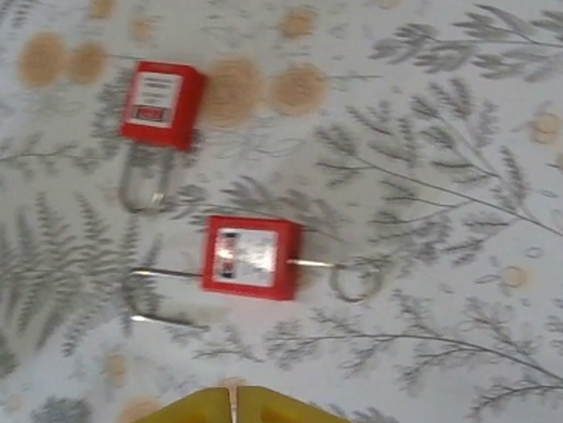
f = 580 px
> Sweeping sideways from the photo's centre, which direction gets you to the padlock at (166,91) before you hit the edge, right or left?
Left.
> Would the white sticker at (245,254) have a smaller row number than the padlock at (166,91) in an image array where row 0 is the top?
No.
